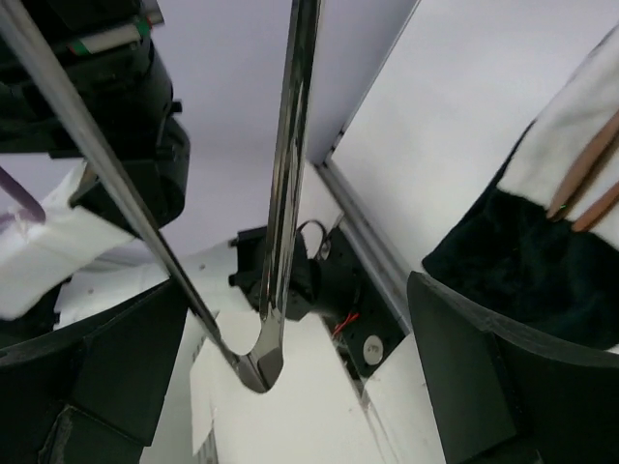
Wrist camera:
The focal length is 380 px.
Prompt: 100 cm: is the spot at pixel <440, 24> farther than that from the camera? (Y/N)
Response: N

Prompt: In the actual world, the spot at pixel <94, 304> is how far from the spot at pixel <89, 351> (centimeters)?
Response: Roughly 34.3 cm in a straight line.

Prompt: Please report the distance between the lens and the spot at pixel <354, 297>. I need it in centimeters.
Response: Maybe 44.1 cm.

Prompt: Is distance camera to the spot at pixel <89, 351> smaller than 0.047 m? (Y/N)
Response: N

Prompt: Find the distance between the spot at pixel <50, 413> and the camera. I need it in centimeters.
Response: Roughly 7.1 cm from the viewpoint.

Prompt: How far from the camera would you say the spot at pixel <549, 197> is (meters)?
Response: Its depth is about 0.274 m.

